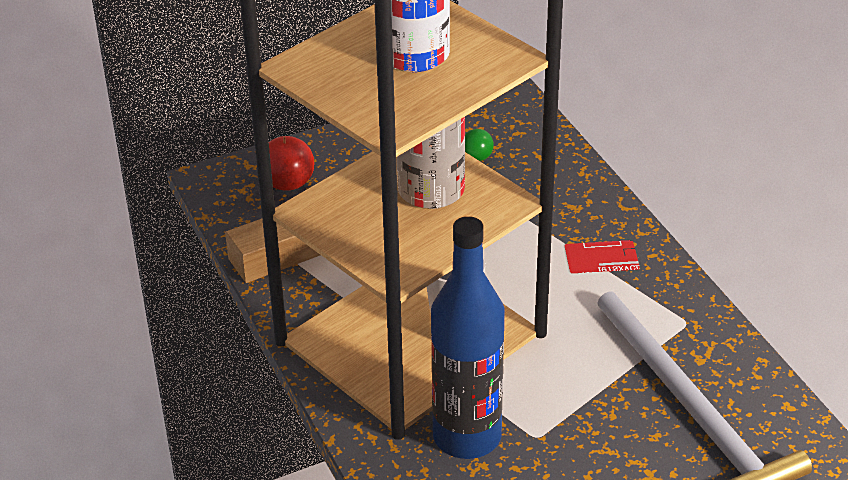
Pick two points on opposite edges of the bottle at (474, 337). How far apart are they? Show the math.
Physical span ≈ 7.4 cm
Endpoints: (431, 337), (503, 337)
Span in the image = 503 - 431 = 72 px
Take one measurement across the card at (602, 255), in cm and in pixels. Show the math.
Physical span ≈ 8.4 cm
Endpoints: (567, 258), (635, 254)
Span in the image = √((635 - 567)² + (258 - 254)²) = 68 px
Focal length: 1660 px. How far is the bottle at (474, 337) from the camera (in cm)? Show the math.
Distance = focal length × physical span / span in the image = 1660 × 7.4 / 72 = 170.6 cm
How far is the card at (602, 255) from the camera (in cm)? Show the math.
Distance = focal length × physical span / span in the image = 1660 × 8.4 / 68 = 205.1 cm
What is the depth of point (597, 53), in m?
3.999
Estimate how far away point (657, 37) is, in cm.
404.7
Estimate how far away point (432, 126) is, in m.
1.601
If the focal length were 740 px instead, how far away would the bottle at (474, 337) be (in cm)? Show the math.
Distance = focal length × physical span / span in the image = 740 × 7.4 / 72 = 76.1 cm
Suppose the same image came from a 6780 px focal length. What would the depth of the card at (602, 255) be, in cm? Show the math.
Distance = focal length × physical span / span in the image = 6780 × 8.4 / 68 = 837.5 cm
